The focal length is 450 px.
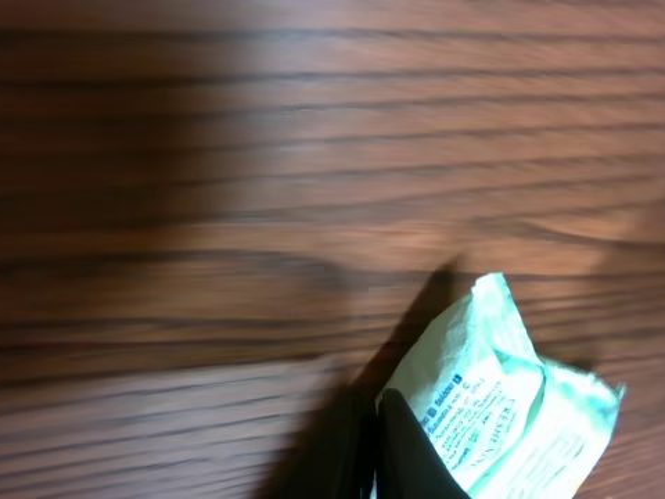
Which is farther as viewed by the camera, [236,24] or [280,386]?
[280,386]

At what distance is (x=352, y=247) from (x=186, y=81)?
1.79 inches

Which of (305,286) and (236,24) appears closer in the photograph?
(236,24)

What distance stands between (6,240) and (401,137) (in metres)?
0.074

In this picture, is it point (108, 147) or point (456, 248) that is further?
point (456, 248)

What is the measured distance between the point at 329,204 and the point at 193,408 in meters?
0.053

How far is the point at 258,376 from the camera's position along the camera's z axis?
0.102 metres

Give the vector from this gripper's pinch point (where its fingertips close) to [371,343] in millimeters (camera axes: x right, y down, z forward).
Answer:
(3, -11, 14)

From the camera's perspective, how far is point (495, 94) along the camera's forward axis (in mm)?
97

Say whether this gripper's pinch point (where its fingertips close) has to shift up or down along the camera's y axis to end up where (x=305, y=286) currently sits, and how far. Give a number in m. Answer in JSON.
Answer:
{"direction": "up", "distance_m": 0.026}

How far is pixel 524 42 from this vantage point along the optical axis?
0.312ft

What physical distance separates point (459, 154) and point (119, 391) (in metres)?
0.087

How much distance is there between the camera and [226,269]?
9.2cm

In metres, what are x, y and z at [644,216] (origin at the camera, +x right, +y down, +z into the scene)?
(0.091, -0.010, 0.124)

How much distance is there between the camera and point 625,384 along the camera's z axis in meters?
0.147

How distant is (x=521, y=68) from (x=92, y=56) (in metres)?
0.084

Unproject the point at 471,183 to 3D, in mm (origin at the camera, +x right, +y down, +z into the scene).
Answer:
(33, -15, 103)

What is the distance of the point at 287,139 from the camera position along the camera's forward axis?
87mm

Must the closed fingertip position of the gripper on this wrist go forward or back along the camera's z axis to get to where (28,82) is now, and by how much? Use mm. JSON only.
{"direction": "back", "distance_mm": 22}

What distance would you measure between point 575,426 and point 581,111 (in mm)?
83

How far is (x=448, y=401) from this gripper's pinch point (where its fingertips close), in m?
0.019

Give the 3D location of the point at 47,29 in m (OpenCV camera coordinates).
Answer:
(-0.043, -0.033, 0.072)

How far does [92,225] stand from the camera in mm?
82

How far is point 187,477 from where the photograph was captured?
105mm

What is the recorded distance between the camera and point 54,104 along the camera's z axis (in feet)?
0.246
